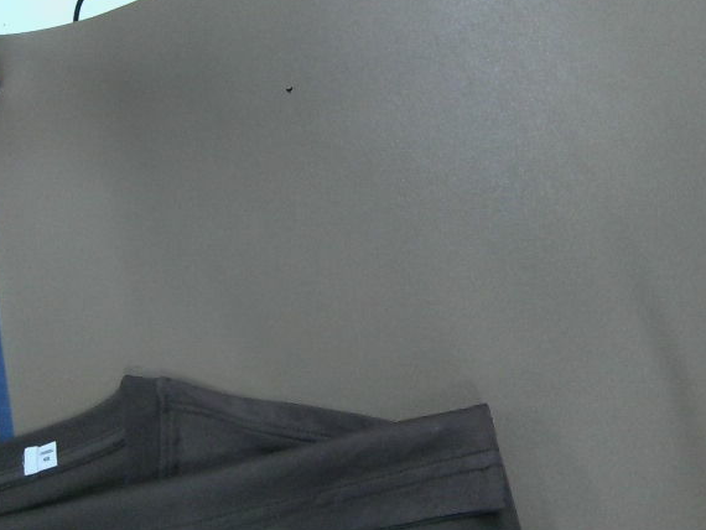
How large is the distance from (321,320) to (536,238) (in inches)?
4.16

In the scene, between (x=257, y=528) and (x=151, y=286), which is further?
(x=151, y=286)

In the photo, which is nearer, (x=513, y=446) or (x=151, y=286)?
(x=513, y=446)

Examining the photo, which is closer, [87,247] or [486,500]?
[486,500]

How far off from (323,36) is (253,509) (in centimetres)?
23.2

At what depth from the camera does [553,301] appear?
251mm

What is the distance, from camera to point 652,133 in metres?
0.25

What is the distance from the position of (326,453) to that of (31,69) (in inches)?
10.42

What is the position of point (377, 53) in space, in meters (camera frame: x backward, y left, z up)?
(-0.285, -0.012, 0.105)

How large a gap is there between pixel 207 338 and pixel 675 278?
21.5 cm

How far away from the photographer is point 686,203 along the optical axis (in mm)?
246

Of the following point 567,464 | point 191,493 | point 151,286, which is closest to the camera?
point 567,464

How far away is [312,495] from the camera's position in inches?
10.09

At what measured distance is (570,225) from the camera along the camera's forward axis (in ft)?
0.83

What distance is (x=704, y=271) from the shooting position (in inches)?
9.46

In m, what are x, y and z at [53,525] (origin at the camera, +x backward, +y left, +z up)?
(-0.280, 0.146, -0.127)

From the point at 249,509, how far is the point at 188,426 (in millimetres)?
48

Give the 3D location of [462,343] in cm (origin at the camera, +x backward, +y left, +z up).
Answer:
(-25.6, -4.9, -3.5)

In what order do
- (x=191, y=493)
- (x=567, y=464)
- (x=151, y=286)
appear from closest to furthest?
(x=567, y=464)
(x=191, y=493)
(x=151, y=286)

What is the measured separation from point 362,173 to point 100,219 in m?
0.14

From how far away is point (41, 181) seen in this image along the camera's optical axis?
0.31 meters

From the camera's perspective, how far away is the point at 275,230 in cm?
28.2

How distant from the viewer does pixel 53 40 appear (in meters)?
0.32
